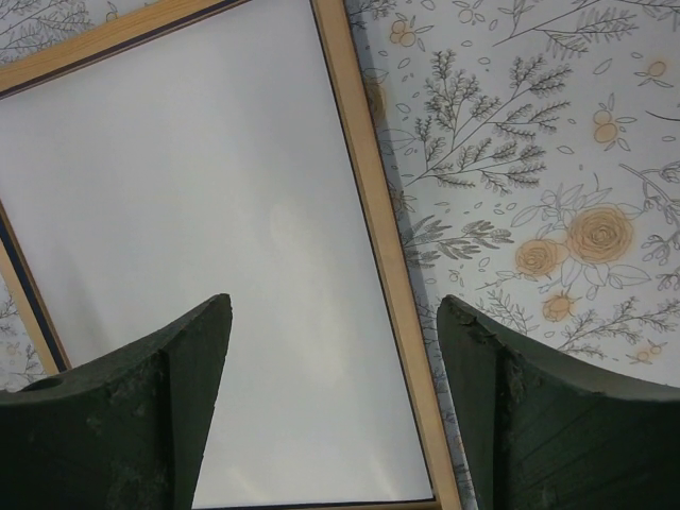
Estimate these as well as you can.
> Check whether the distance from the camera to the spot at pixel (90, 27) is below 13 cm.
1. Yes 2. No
2
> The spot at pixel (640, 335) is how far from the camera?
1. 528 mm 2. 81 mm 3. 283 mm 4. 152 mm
3
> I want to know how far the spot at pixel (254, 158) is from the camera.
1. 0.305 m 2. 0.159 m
1
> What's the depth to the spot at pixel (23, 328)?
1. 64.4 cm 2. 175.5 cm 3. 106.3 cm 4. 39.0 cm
4
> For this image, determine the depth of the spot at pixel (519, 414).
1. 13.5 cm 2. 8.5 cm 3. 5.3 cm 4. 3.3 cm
2
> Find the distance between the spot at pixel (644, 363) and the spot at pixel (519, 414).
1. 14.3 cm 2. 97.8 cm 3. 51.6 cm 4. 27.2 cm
4
